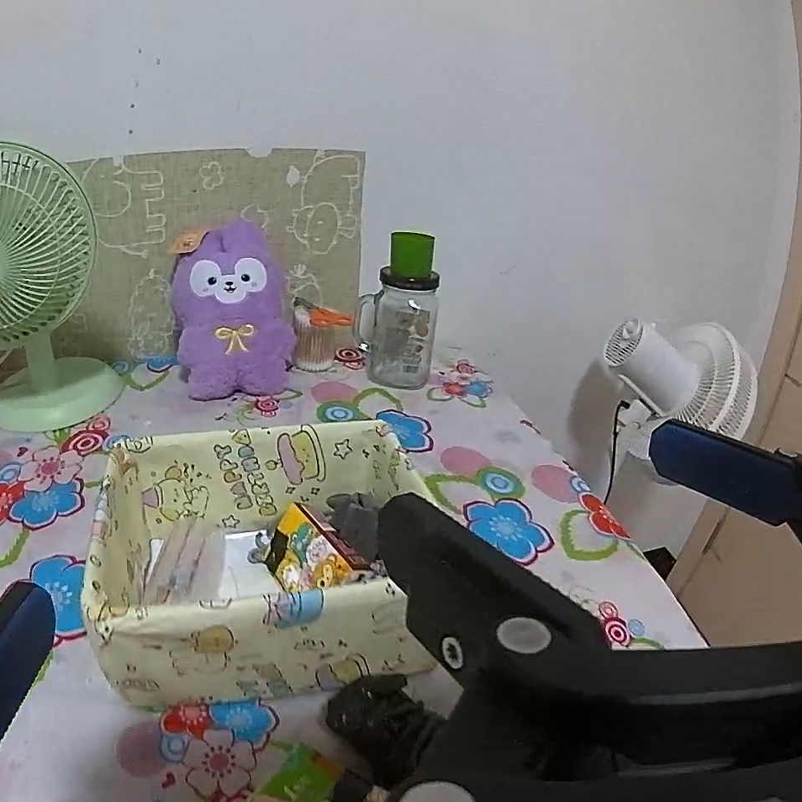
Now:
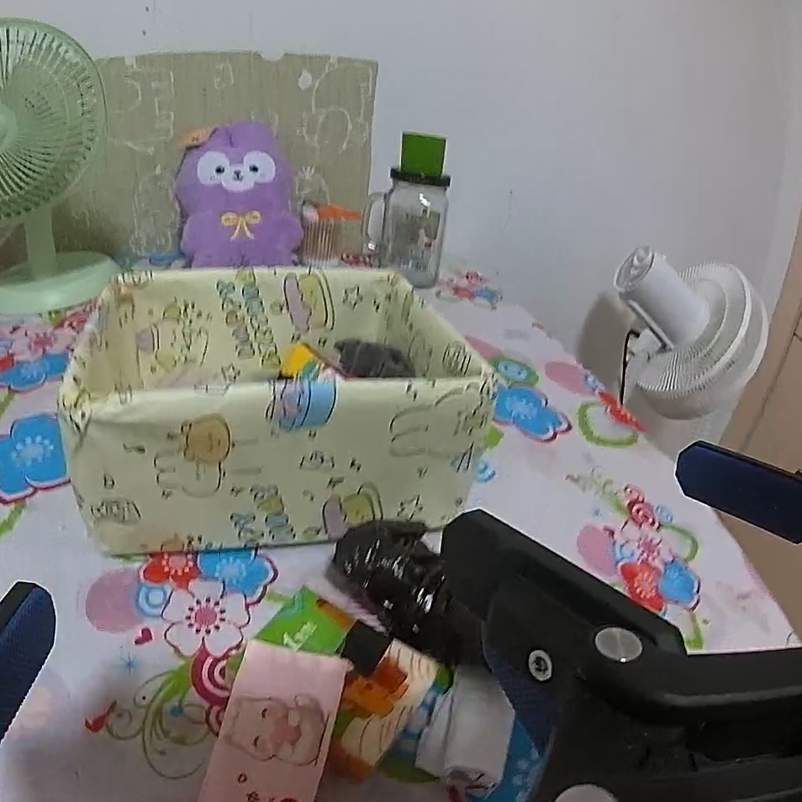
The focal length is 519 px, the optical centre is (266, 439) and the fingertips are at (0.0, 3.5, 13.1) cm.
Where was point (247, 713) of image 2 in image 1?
out of view
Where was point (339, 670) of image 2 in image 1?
out of view
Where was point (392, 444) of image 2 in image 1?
[374, 627]
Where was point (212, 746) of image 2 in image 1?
out of view
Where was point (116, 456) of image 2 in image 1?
[136, 652]
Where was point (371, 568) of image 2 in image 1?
[356, 727]
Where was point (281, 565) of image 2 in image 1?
[281, 713]
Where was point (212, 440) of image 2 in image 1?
[218, 640]
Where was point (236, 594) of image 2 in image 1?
[244, 742]
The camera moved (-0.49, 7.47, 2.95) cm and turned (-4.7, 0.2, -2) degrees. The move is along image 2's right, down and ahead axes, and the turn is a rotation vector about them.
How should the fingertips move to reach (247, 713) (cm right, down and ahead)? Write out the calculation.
Same point in image 1: out of view, so can't triangulate
Depth by eye ~ 16.7 cm
Right of the camera ~ -0.7 cm
Down from the camera ~ 9.8 cm
From the fingertips = (right, down, depth) - fingertips = (-0.7, 9.8, 16.7) - (0.0, 3.5, 13.1) = (-0.7, 6.3, 3.6) cm
Between the fingers? no
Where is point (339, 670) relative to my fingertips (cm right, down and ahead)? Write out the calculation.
Same point in image 1: out of view, so can't triangulate
Depth by eye ~ 17.5 cm
Right of the camera ~ 2.7 cm
Down from the camera ~ 8.4 cm
From the fingertips = (right, down, depth) - fingertips = (2.7, 8.4, 17.5) - (0.0, 3.5, 13.1) = (2.7, 4.9, 4.4) cm
Between the fingers? no
